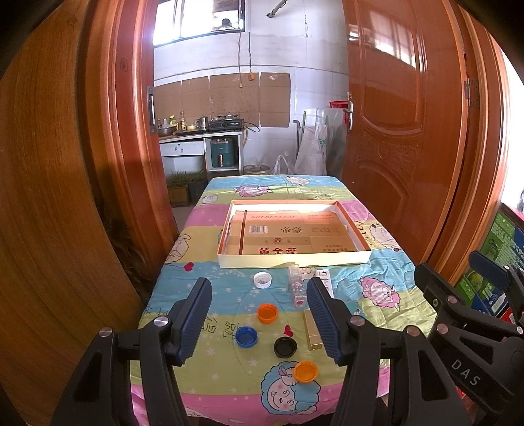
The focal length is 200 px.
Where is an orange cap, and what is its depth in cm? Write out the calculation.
Position in the image: (267, 313)
Edges: (256, 313), (278, 313)
Size in pixels = 278 - 256 = 22 px
Physical size ≈ 3.2 cm
Distance = focal length * physical size / size in pixels = 200 * 3.2 / 22 = 29.1 cm
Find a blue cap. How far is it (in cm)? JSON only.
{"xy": [246, 336], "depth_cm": 25.1}
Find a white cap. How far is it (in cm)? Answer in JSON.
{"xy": [262, 280], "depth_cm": 33.8}
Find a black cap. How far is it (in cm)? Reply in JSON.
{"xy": [285, 347], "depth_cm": 23.5}
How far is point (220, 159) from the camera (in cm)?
187.8
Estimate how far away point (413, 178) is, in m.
0.595
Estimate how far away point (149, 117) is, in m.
0.298
